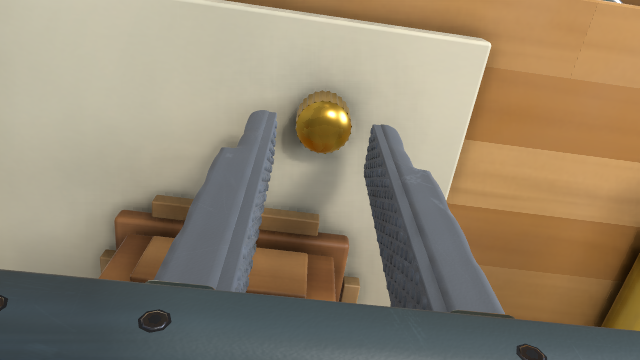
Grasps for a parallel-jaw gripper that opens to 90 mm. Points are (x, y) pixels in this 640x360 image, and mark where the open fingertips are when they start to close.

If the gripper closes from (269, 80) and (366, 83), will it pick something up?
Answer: No

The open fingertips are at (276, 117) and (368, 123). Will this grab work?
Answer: Yes

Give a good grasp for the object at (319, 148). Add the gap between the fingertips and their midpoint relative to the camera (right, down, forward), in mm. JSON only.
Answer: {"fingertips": [[275, 119], [369, 117]], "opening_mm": 47, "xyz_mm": [1, -31, 235]}

